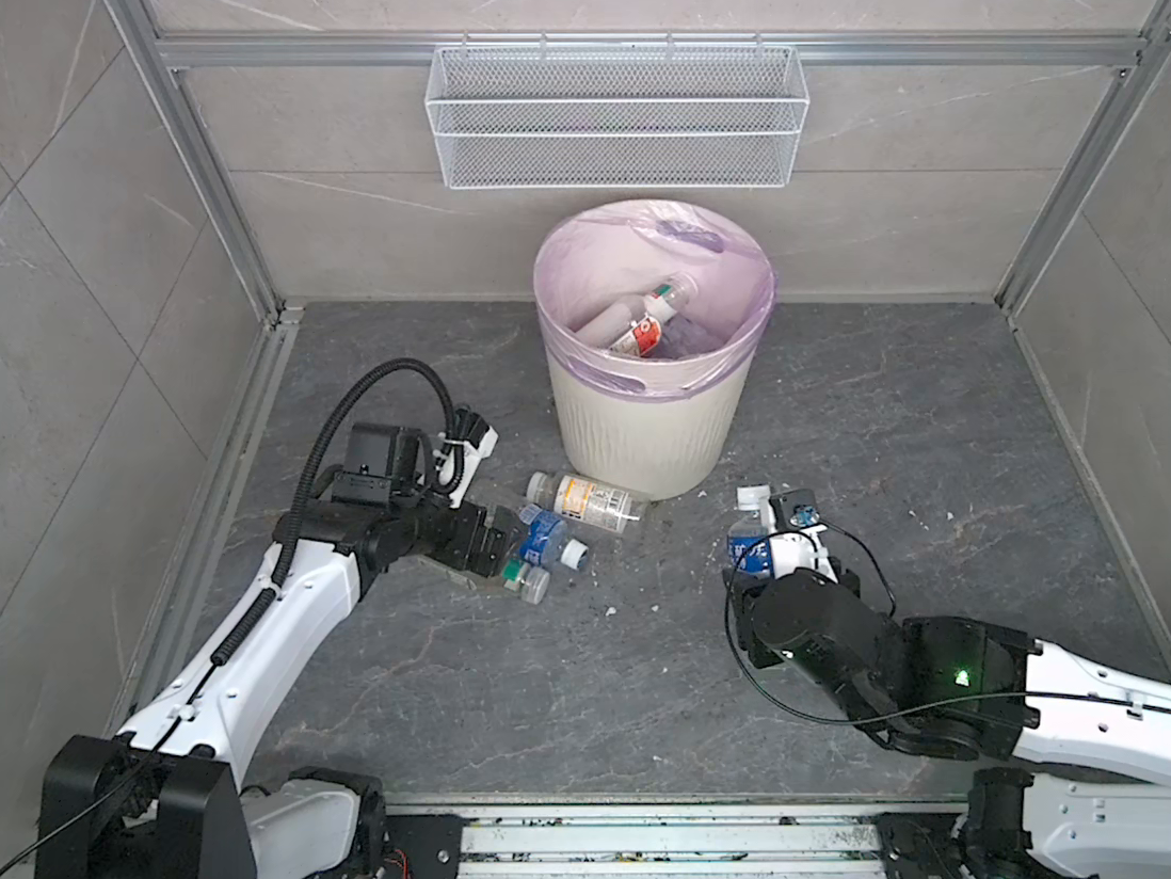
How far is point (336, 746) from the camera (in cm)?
82.3
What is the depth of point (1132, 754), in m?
0.466
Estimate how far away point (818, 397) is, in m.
1.118
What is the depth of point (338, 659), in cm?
87.7
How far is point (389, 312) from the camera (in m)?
1.218
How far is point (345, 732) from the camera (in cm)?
83.2
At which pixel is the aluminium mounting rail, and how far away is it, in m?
(784, 853), 0.765 m
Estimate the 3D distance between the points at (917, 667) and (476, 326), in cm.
82.7
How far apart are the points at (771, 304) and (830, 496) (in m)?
0.324
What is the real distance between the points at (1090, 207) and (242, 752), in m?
1.186
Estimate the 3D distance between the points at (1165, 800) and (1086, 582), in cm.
41.8
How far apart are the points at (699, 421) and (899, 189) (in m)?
0.506
